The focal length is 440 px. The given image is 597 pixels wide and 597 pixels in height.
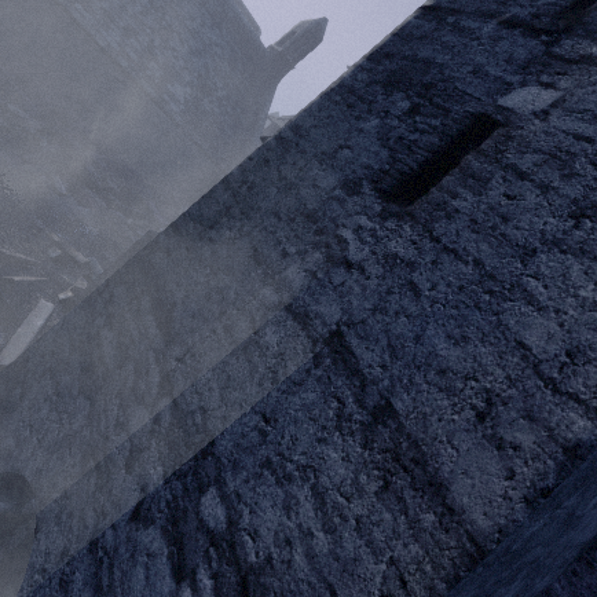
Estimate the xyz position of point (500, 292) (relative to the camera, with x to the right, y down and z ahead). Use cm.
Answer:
(98, -3, 204)

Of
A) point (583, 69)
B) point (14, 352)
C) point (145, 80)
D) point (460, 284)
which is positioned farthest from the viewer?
point (145, 80)

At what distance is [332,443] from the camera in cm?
219

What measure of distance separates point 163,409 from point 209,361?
1.32 feet

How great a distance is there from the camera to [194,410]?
280 centimetres

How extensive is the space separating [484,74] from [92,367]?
11.8 ft

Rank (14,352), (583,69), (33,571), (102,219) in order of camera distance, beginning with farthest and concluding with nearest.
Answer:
(102,219), (14,352), (33,571), (583,69)

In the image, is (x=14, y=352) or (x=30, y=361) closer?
(x=30, y=361)

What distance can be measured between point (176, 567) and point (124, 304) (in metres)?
2.09

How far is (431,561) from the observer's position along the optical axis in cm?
174

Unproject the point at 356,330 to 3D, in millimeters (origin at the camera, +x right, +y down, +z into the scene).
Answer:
(330, 163, 2407)

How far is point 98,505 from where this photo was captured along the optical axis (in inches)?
113

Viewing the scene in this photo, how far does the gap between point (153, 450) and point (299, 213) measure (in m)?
1.75

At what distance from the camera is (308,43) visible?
81.4 feet

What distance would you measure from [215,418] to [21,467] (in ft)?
5.62

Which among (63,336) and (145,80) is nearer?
(63,336)

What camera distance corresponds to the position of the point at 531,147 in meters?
2.31

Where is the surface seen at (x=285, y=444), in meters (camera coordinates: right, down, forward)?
(-0.05, 0.72, 2.34)

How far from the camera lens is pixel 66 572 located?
2.75 m

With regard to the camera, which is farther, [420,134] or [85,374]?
[85,374]

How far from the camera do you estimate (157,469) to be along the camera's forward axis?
2.74 m

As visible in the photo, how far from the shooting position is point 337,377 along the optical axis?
2.34 m

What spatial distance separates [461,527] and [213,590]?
118cm
